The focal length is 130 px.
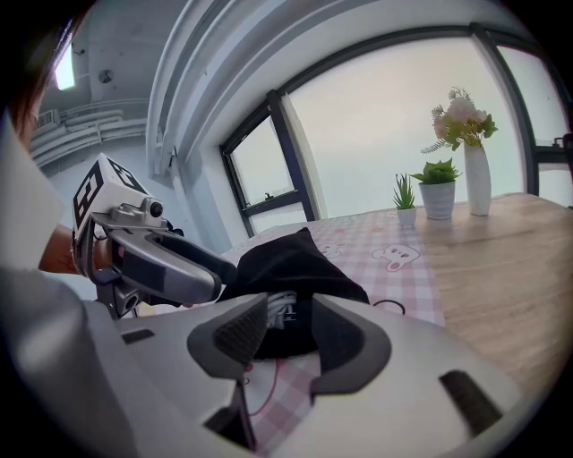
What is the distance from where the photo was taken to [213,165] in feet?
4.517

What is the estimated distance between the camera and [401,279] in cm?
15.9

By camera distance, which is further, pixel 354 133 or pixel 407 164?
pixel 354 133

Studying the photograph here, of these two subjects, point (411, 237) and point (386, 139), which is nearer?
point (411, 237)

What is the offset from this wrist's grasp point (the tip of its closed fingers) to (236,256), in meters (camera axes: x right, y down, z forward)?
(-0.212, 0.059, 0.428)

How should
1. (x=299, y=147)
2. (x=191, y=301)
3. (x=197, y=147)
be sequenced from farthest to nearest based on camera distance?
(x=197, y=147), (x=299, y=147), (x=191, y=301)

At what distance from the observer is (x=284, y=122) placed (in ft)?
2.859

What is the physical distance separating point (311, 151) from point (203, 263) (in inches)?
42.74

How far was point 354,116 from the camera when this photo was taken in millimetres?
688

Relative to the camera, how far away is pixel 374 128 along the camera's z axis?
0.651 metres

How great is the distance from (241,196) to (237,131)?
0.746 m

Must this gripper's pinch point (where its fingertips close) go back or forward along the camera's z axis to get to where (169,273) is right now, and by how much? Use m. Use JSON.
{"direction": "back", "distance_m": 0.040}

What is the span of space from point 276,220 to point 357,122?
1.089m

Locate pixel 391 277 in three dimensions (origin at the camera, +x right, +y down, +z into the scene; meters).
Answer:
(0.155, 0.074, 0.171)

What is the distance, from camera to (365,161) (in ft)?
2.537

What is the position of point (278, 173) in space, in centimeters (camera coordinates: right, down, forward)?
(-9.9, -51.1, 119.5)

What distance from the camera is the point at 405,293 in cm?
13.5

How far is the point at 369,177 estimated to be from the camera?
802 mm

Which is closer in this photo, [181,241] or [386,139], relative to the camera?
[181,241]

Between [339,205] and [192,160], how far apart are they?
1.898 meters

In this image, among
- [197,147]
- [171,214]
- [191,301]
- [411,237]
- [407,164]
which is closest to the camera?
[191,301]

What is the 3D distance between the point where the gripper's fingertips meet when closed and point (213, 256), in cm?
7.9

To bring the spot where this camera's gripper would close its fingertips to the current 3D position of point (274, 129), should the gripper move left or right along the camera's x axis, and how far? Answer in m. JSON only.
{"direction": "left", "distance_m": 0.125}

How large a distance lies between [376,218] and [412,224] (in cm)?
14.7

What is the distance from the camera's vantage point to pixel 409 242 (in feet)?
0.749

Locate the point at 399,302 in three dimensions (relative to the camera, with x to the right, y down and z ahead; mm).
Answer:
(136, 91, 128)

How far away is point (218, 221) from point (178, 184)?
0.885m
